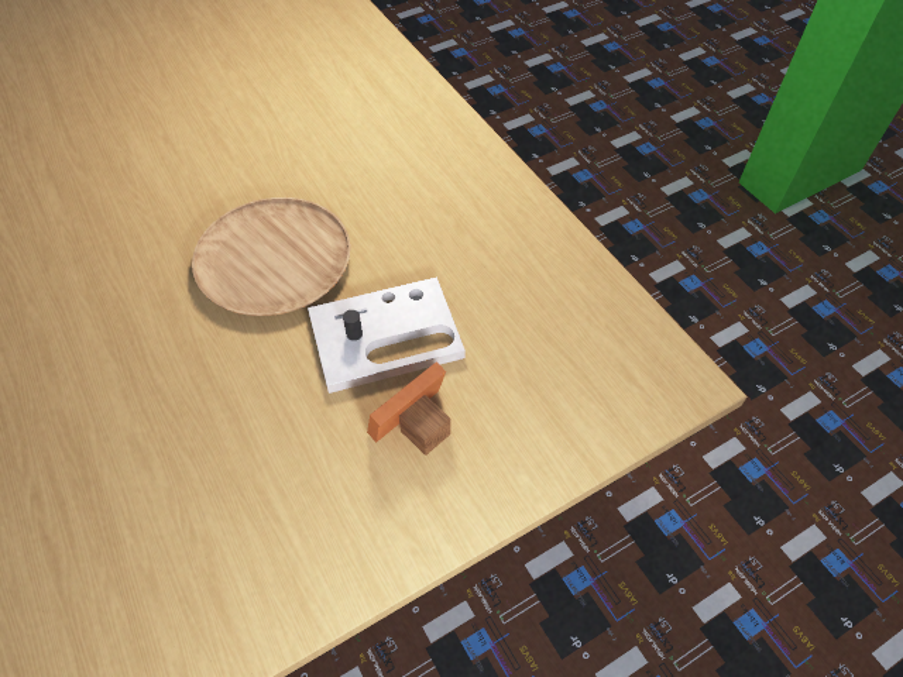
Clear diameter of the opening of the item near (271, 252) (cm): 24
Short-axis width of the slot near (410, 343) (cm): 4
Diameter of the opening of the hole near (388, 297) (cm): 2
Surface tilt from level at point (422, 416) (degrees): 0
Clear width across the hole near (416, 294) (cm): 2
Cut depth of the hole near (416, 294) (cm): 2
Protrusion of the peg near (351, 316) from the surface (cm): 4
